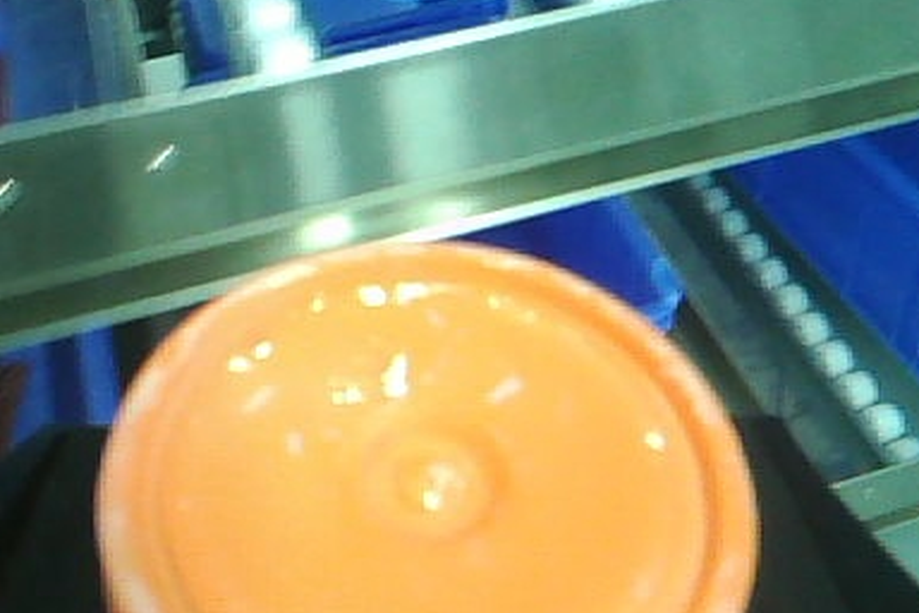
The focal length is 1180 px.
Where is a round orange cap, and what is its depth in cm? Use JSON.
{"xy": [424, 477], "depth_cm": 8.9}
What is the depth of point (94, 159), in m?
0.42
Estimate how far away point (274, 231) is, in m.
0.47
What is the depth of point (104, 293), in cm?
44.9
